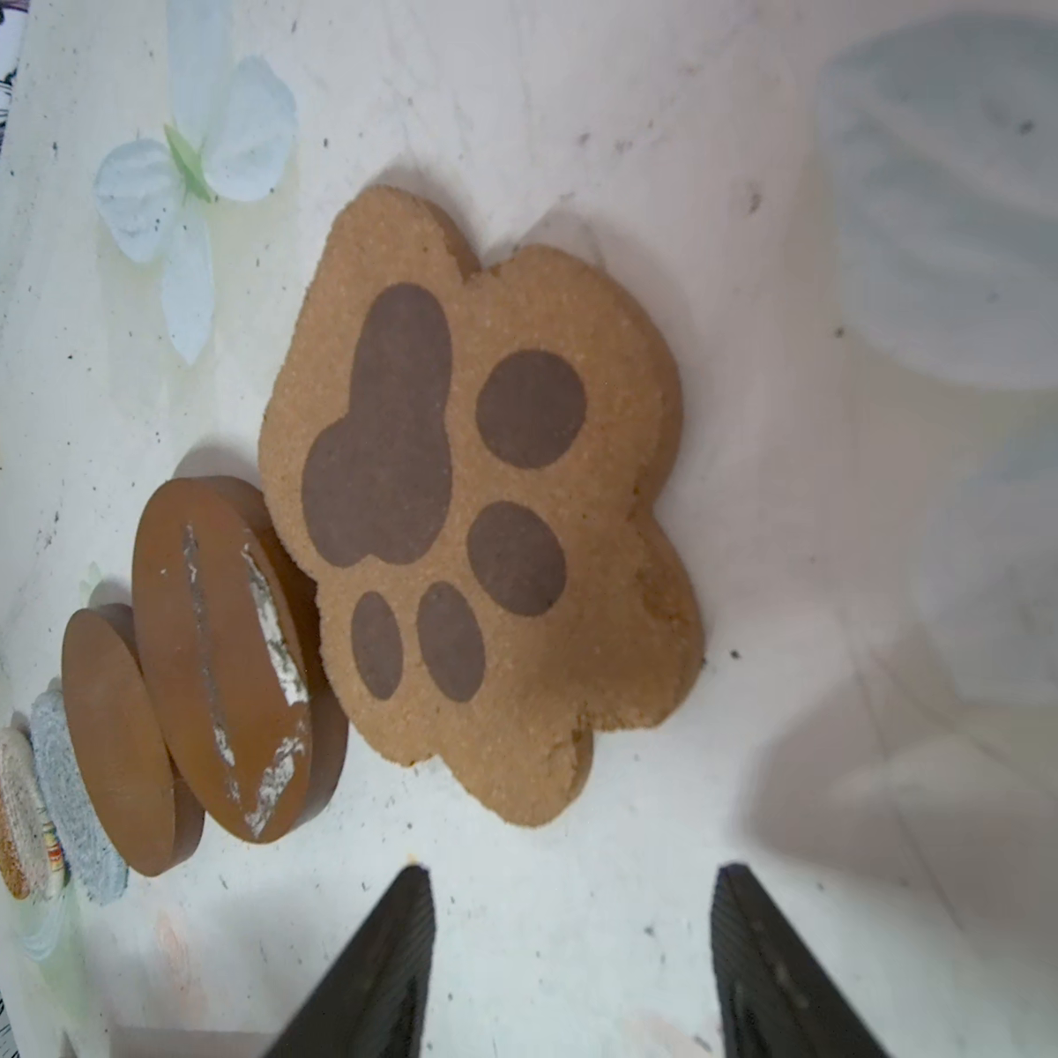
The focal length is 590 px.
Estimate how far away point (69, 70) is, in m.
0.204
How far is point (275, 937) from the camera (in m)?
0.215
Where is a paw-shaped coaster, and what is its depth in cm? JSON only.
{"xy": [473, 416], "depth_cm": 11.6}
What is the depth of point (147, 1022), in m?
0.321
